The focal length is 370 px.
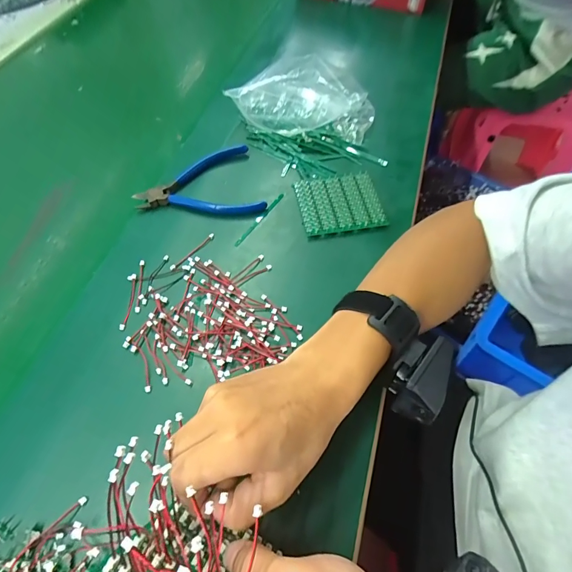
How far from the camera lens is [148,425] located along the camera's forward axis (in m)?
0.303

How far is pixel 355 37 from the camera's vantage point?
70.5 cm

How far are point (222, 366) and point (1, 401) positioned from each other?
198mm

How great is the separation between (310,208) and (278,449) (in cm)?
27.5

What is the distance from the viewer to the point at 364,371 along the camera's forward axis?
0.249 meters

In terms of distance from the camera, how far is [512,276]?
0.309 m

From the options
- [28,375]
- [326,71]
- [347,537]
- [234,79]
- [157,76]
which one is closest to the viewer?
[347,537]

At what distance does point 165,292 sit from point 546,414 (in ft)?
1.138

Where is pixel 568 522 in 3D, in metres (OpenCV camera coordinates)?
(0.234, 0.195, 0.310)

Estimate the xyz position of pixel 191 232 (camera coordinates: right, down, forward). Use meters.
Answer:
(-0.103, -0.058, 0.407)

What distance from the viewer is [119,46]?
3.190 feet

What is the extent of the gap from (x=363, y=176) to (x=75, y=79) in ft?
2.786

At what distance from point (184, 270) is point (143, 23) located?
960 mm

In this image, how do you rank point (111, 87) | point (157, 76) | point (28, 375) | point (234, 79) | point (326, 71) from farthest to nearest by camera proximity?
point (157, 76) > point (111, 87) > point (234, 79) > point (326, 71) > point (28, 375)

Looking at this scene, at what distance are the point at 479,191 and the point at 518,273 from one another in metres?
0.688

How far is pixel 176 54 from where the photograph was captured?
118.4 cm

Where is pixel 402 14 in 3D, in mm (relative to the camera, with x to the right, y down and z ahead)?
(215, -503, 694)

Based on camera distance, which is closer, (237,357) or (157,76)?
(237,357)

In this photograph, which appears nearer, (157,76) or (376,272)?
(376,272)

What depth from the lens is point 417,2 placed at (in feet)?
2.361

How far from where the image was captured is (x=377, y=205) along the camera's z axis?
1.347ft

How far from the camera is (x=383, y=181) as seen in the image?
44.5cm

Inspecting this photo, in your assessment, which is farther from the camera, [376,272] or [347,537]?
[376,272]
